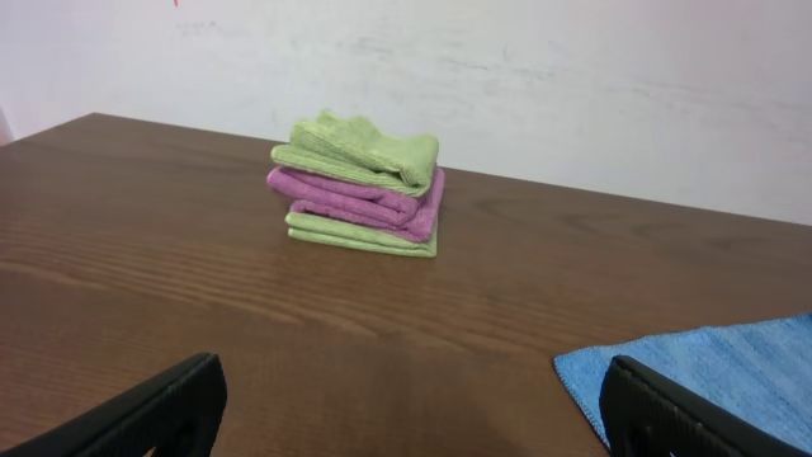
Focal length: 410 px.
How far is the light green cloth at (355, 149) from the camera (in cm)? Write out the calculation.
Actual size ~ 14.3 cm
Edge pixels: (292, 133), (433, 169)
Size in pixels = sqrt((433 - 292)**2 + (169 - 133)**2) = 146 px
Depth = focal length * actual size / size in pixels = 410 * 14.3 / 146 = 40.2 cm
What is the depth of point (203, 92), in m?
0.655
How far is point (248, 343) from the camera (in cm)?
30.5
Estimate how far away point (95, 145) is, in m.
0.559
